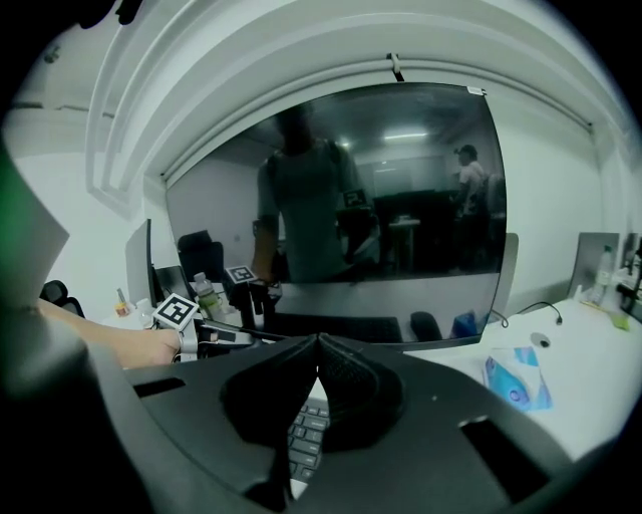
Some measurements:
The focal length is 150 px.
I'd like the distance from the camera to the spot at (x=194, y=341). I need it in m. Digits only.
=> 0.182
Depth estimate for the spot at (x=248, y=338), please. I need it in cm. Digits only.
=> 25.9
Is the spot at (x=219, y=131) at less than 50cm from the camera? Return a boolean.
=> false
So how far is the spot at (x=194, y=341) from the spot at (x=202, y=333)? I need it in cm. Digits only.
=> 2.8
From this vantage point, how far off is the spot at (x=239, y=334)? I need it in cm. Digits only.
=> 25.4
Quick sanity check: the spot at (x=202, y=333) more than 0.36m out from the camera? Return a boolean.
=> false
